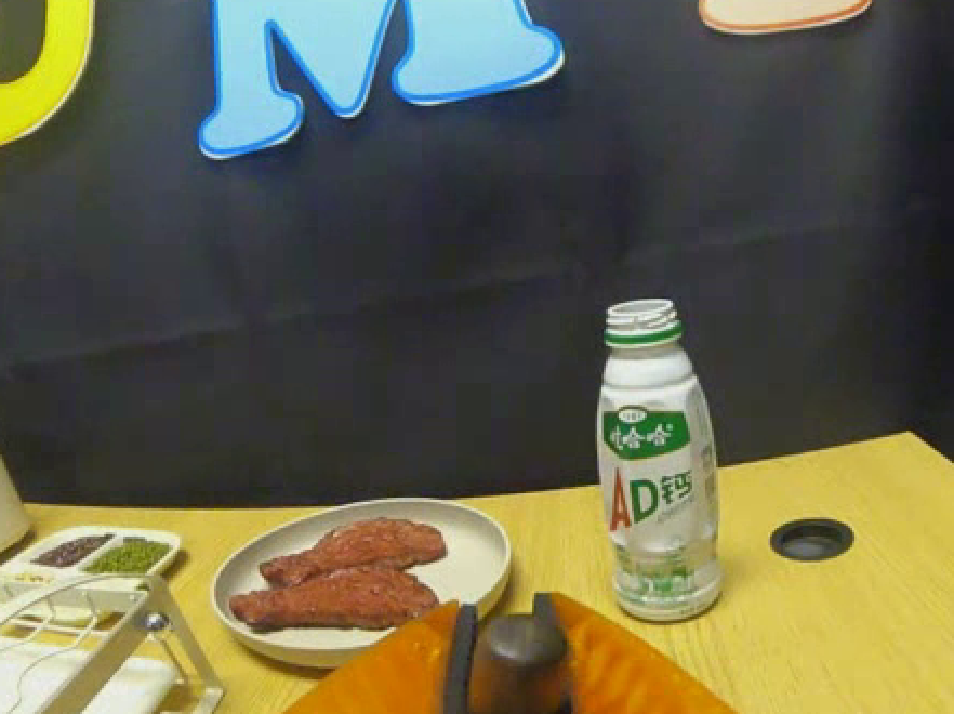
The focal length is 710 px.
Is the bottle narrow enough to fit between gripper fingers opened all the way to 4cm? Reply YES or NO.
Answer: NO
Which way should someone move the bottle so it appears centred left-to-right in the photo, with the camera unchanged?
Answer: left
